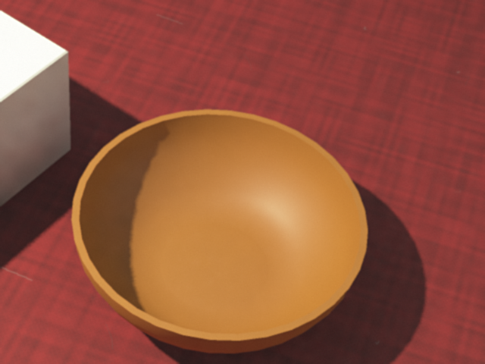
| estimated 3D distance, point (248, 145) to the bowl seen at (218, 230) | 1.7 in |
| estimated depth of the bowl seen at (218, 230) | 19.7 in |
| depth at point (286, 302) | 18.7 in |
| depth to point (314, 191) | 19.6 in |
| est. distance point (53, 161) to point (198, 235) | 3.2 in |
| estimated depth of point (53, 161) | 20.5 in |
